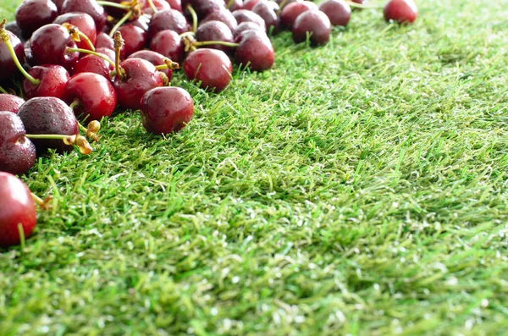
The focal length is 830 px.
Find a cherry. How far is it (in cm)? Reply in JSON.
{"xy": [48, 122], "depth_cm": 35.0}
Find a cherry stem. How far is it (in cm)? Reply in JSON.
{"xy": [91, 53], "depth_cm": 40.0}
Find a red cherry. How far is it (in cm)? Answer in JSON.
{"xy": [166, 110], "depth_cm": 37.1}
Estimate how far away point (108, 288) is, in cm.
29.2
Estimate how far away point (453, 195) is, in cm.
33.8
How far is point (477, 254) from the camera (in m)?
0.305
